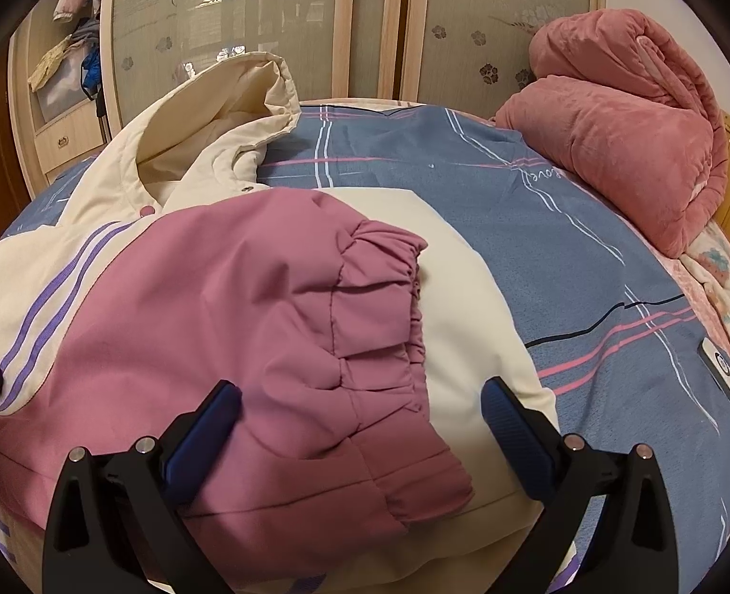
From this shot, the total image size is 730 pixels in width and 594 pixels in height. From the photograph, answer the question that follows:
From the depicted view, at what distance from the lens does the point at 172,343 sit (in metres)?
0.095

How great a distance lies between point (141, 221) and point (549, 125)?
0.735m

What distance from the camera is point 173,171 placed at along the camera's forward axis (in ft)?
0.871

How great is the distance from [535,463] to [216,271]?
12.7 cm

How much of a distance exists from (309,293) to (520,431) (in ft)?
0.263

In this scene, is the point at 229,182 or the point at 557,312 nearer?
the point at 557,312

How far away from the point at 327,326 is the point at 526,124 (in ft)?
2.523

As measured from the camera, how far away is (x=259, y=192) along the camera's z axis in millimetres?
115

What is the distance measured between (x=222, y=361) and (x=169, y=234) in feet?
0.204

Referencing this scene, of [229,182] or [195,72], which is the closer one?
[229,182]

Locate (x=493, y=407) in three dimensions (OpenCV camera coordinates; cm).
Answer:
(4.5, 3.9, 9.1)

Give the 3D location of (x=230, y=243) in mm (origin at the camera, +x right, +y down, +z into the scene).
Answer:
(-53, -21, 105)

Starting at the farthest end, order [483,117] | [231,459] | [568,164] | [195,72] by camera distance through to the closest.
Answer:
[483,117] > [195,72] > [568,164] > [231,459]

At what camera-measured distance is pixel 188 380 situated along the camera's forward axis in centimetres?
9.3

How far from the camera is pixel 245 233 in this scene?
10.5 cm

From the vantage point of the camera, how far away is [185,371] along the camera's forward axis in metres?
0.094

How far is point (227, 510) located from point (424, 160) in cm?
42.8

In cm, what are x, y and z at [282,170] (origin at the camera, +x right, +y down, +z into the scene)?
(-10.4, -15.8, 33.4)

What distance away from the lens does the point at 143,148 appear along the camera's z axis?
8.29 inches

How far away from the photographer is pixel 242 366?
0.311ft

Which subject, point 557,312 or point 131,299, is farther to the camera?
point 557,312

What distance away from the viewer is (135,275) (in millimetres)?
99

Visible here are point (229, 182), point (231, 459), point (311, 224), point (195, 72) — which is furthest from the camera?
point (195, 72)
